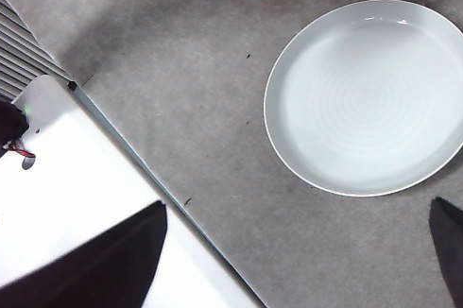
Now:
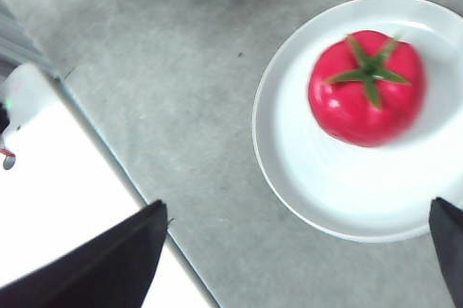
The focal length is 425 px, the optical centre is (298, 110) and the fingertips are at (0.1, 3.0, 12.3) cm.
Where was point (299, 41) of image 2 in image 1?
[301, 40]
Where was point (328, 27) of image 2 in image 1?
[327, 28]
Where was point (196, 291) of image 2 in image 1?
[211, 262]
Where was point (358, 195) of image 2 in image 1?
[357, 163]
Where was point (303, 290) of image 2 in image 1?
[312, 248]
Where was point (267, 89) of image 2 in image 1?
[275, 82]
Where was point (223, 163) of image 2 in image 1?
[235, 148]
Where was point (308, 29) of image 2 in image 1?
[309, 30]
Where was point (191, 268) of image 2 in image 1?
[207, 241]
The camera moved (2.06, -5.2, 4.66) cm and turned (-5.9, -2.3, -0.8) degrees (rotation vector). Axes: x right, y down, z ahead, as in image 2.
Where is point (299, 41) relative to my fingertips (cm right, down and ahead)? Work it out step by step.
Match in image 1: (301, 40)
Lens distortion: small
Without the rotation = (301, 40) rotated by (5.9, 2.3, 0.8) degrees = (320, -6)
Disparity in y = -6 − 41 = -47 px
Pixels from centre = -6 − 110 = -116 px
Depth = (focal length × move down − pixels from centre × move ahead) / disparity = (425 × (-5.2) − (-116) × 4.66) / (-47) = (-2210 − (-540.56)) / (-47) = -1669.44 / (-47) = 35.5 cm
Right of the camera = (x − centre x) × depth / focal length = (299 − 298) × 35.5 / 425 = 0.1 cm
Down from the camera = (y − centre y) × depth / focal length = (41 − 110) × 35.5 / 425 = -5.8 cm
Offset = (right, down, depth) − fingertips = (0.1, -5.8, 35.5) − (0.1, 3.0, 12.3) = (0.0, -8.8, 23.2) cm
Would closing now pinch that exact spot? no
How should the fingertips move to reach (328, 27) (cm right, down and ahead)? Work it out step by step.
Match in image 1: (327, 28)
Lens distortion: small
Without the rotation = (327, 28) rotated by (5.9, 2.3, 0.8) degrees = (347, -18)
Disparity in y = -18 − 27 = -45 px
Pixels from centre = -18 − 110 = -128 px
Depth = (focal length × move down − pixels from centre × move ahead) / disparity = (425 × (-5.2) − (-128) × 4.66) / (-45) = (-2210 − (-596.48)) / (-45) = -1613.52 / (-45) = 35.9 cm
Right of the camera = (x − centre x) × depth / focal length = (328 − 298) × 35.9 / 425 = 2.5 cm
Down from the camera = (y − centre y) × depth / focal length = (27 − 110) × 35.9 / 425 = -7.0 cm
Offset = (right, down, depth) − fingertips = (2.5, -7.0, 35.9) − (0.1, 3.0, 12.3) = (2.4, -10.0, 23.6) cm
Would closing now pinch that exact spot? no
